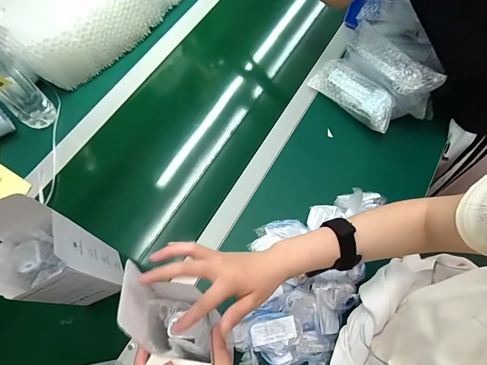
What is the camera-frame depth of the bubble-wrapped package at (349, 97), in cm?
64.9
